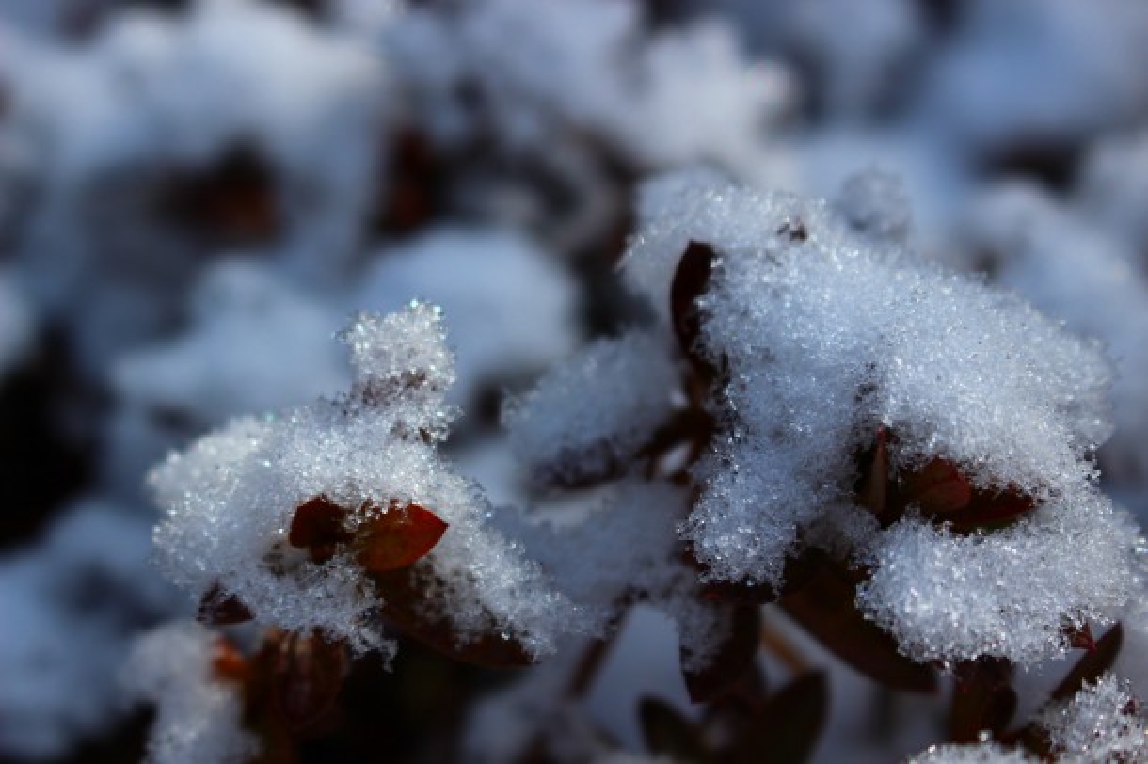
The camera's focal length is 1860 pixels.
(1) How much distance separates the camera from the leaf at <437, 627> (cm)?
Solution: 18.7 centimetres
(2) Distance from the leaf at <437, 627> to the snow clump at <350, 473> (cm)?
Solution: 1.9 centimetres
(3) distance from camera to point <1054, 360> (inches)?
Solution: 7.4 inches
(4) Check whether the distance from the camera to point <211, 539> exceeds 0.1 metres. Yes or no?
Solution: Yes
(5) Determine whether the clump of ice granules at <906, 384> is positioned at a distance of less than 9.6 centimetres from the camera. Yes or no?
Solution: No
